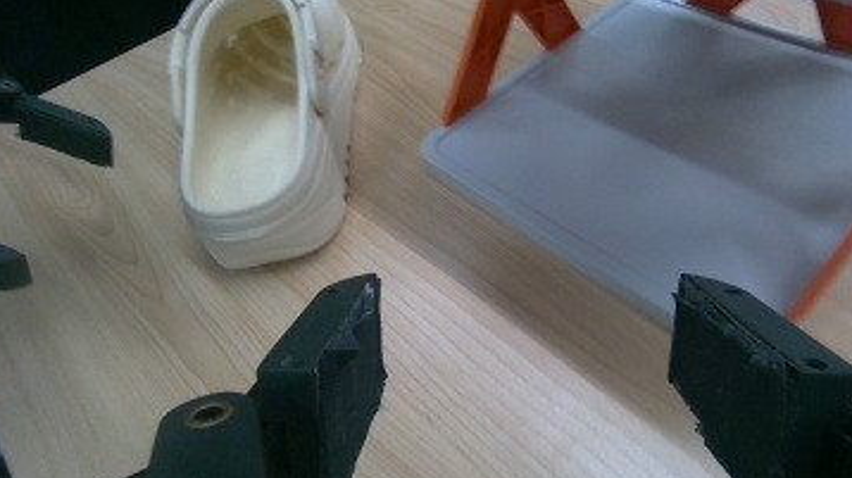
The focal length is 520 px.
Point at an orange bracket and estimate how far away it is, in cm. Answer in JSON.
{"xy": [558, 29], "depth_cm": 37.9}
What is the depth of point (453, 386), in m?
0.253
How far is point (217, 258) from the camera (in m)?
0.292
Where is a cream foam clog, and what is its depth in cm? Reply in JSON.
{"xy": [262, 48], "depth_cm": 40.5}
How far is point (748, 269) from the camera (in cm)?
26.2
